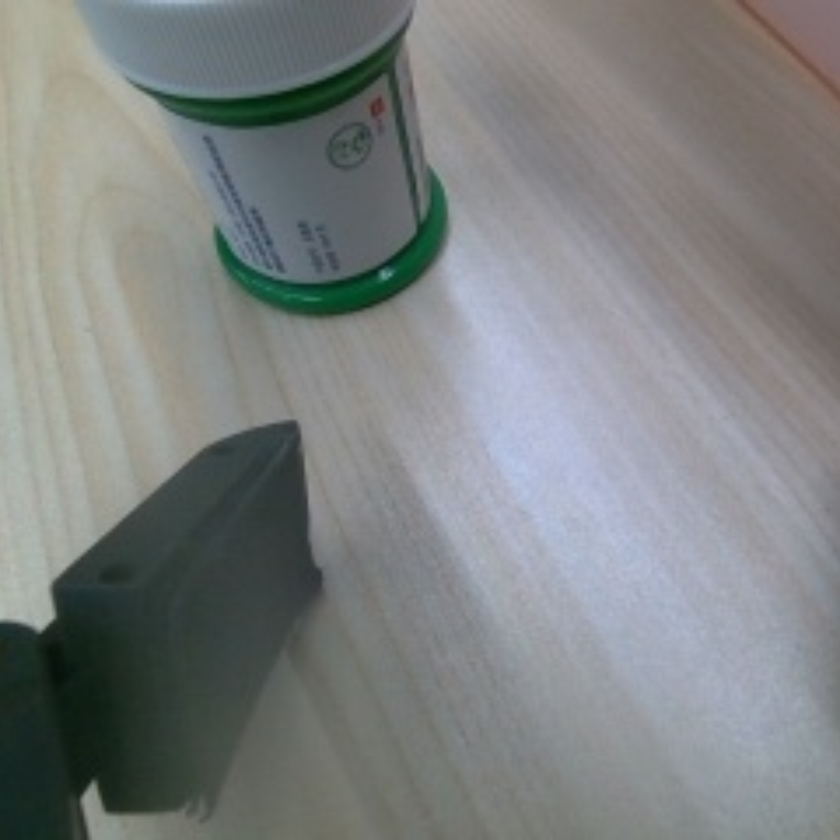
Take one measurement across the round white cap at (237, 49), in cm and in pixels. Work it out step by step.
Physical size ≈ 3.0 cm
Edges: (103, 49), (372, 49)
Apparent size = 372 - 103 = 269 px
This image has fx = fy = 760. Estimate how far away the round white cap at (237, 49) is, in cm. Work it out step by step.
Distance from the camera = focal length · physical size / apparent size = 760 · 3.0 / 269 = 8.5 cm
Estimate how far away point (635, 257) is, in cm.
12.8
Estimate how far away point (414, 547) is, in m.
0.104
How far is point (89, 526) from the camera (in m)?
0.106
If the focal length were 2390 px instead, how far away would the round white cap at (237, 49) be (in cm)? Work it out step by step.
Distance from the camera = focal length · physical size / apparent size = 2390 · 3.0 / 269 = 26.7 cm
